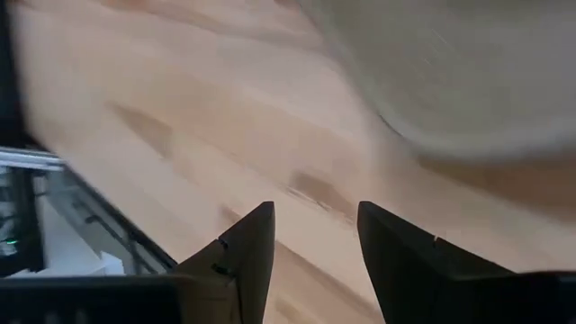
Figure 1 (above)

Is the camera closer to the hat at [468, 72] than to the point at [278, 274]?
Yes.
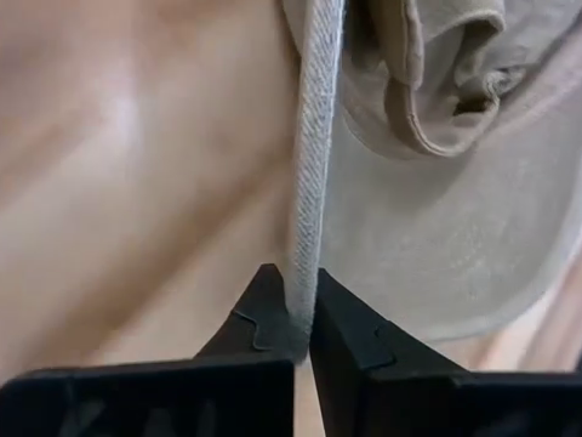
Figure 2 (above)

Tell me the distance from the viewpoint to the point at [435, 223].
The scene depth at the point at [435, 223] is 18.0 cm.
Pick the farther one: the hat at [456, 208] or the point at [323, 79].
Of the hat at [456, 208] and the point at [323, 79], the more distant from the viewpoint is the hat at [456, 208].
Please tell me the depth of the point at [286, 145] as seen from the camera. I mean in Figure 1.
The point at [286, 145] is at a depth of 18.3 cm.
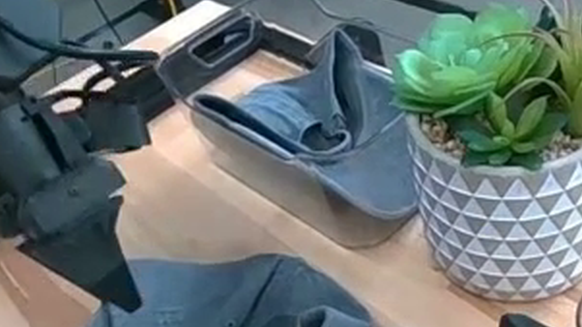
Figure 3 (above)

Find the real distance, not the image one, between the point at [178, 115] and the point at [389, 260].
The straight-line distance between the point at [178, 115] and the point at [389, 260] is 33.8 cm.
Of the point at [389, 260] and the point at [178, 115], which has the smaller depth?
Of the point at [178, 115] and the point at [389, 260], the one nearer the lens is the point at [389, 260].
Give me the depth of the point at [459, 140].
Seen from the camera, the point at [459, 140] lies at a depth of 36.7 cm.
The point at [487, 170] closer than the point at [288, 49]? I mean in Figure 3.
Yes.
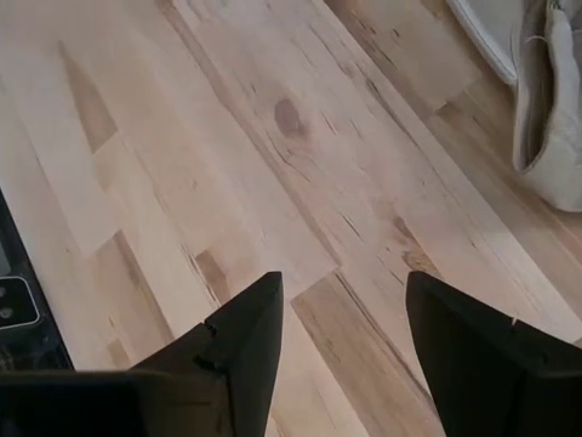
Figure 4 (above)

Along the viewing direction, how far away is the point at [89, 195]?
The depth of the point at [89, 195] is 32.5 cm.
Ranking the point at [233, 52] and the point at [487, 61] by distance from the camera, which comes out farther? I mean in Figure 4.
For the point at [233, 52] versus the point at [487, 61], the deeper object is the point at [233, 52].
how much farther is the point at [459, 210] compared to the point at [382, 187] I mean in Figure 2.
The point at [459, 210] is more remote from the camera than the point at [382, 187] by 3.3 cm.
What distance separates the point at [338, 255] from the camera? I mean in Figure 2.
In camera coordinates, the point at [338, 255] has a depth of 14.6 cm.
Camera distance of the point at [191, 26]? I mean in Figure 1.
Along the camera's viewing axis, the point at [191, 26] is 21.7 cm out.
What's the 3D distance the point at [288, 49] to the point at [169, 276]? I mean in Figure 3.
The distance of the point at [288, 49] from the point at [169, 276] is about 35.9 cm.
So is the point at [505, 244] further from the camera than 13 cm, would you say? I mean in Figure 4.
Yes.
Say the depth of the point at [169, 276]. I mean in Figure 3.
The range from the camera to the point at [169, 276] is 46.5 cm.
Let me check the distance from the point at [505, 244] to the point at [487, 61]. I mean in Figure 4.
The estimated distance from the point at [487, 61] to the point at [505, 244] is 10.4 cm.
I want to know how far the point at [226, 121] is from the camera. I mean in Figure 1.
The depth of the point at [226, 121] is 21.2 cm.
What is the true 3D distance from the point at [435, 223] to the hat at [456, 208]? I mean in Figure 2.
The segment joining the point at [435, 223] and the hat at [456, 208] has a length of 1.6 cm.
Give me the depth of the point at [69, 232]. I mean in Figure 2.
The point at [69, 232] is at a depth of 9.3 cm.
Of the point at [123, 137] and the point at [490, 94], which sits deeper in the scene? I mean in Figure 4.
Between the point at [123, 137] and the point at [490, 94], the object deeper in the scene is the point at [123, 137].
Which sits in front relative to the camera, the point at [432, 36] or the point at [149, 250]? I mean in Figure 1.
Between the point at [432, 36] and the point at [149, 250], the one more in the foreground is the point at [432, 36].
